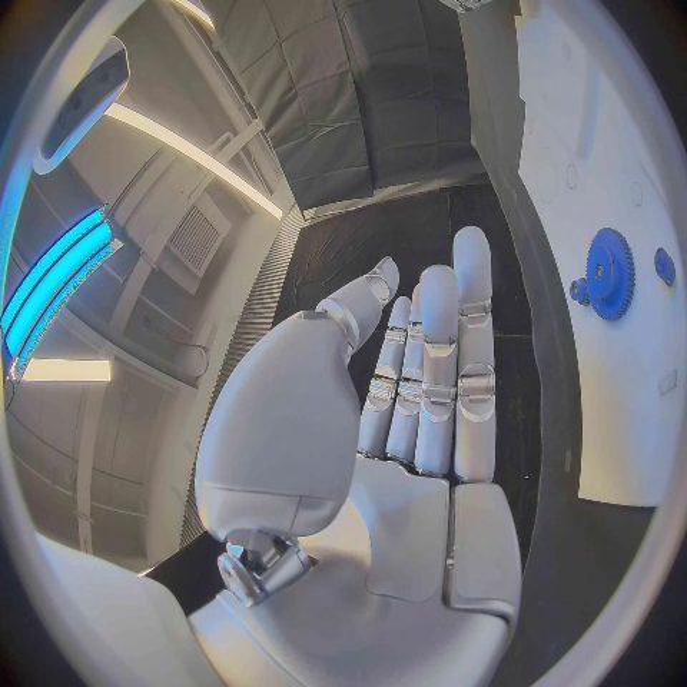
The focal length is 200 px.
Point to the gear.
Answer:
(611, 274)

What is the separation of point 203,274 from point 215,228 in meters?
0.422

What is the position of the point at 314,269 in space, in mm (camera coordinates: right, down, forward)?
(-205, -371, 1155)

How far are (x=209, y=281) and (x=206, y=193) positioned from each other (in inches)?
29.96

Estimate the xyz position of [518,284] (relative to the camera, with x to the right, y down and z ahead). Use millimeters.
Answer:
(726, -205, 614)

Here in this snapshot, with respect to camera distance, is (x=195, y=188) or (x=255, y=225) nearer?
(x=195, y=188)

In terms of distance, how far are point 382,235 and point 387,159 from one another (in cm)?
45.2

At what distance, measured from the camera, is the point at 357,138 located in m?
0.903

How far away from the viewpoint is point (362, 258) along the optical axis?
101.0 centimetres

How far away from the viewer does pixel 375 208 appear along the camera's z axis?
3.727 ft

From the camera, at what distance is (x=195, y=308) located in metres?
1.523

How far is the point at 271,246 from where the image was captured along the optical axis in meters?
1.568

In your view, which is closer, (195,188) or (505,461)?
(505,461)

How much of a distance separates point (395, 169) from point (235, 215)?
71.80 inches

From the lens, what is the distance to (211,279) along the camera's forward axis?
1612mm

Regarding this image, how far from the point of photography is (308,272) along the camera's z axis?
1168 millimetres

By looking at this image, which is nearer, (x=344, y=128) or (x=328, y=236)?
(x=344, y=128)

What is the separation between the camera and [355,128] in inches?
33.66
